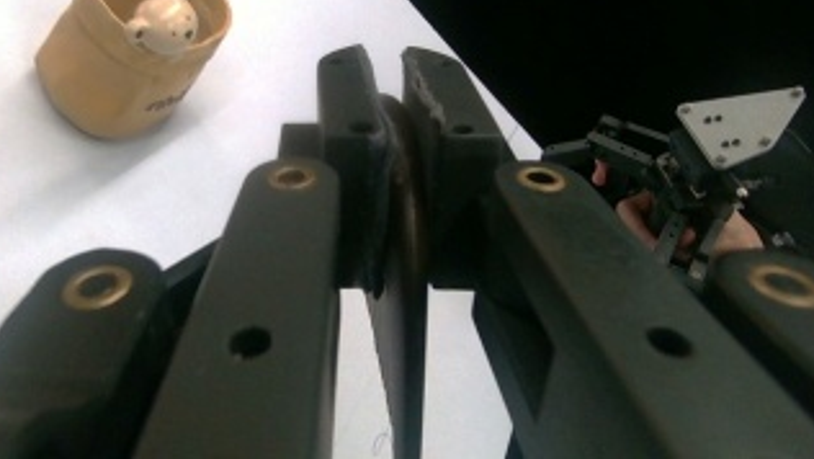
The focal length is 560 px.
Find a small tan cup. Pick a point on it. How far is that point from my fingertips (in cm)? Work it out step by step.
Where the fingertips would meet: at (372, 125), depth ≈ 10.8 cm
Small tan cup: at (117, 86), depth ≈ 27.7 cm
Ahead = object depth − fingertip depth = 27.7 − 10.8 = 16.9 cm
Right of the fingertips ≈ -11.9 cm
Down from the fingertips ≈ -2.7 cm
Total distance = √(ahead² + right² + down²) = √(16.9² + (-11.9)² + (-2.7)²) = 20.8 cm
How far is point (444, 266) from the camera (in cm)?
9.2
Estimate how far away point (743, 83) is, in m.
1.149
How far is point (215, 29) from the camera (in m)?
0.306
